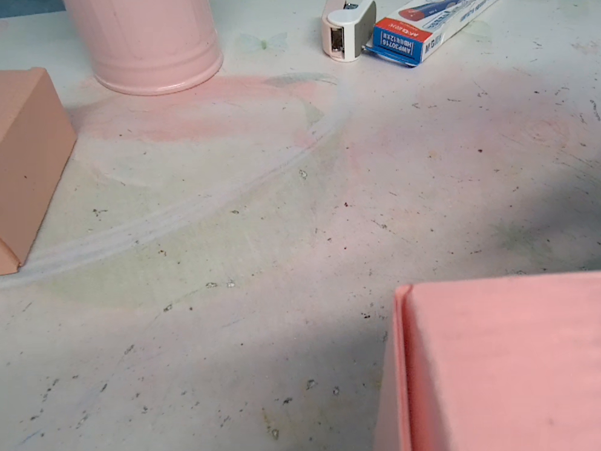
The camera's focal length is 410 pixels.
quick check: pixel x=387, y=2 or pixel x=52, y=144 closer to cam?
pixel x=52, y=144
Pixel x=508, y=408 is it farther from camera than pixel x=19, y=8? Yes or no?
No
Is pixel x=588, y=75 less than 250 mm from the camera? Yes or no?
No
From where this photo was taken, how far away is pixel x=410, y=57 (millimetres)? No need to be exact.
351
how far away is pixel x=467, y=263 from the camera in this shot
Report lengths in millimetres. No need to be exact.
201
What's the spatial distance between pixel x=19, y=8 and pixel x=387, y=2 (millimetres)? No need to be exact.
346
